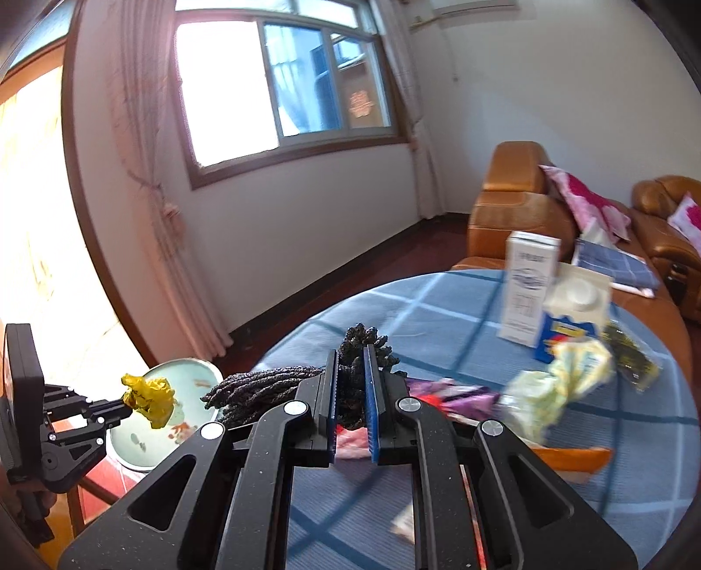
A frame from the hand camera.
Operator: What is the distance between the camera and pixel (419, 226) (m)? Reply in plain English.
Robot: The camera sees pixel (419, 226) at a depth of 2.45 metres.
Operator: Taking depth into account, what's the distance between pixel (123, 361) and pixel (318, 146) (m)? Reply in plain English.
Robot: The Euclidean distance from pixel (123, 361) to pixel (318, 146) measures 2.07 metres.
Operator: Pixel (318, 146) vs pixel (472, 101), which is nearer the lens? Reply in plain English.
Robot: Pixel (318, 146) and pixel (472, 101) differ in depth, and the closer of them is pixel (318, 146).
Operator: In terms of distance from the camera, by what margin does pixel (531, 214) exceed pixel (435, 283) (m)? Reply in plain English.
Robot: Taking pixel (435, 283) as the reference, pixel (531, 214) is farther away by 0.41 metres.
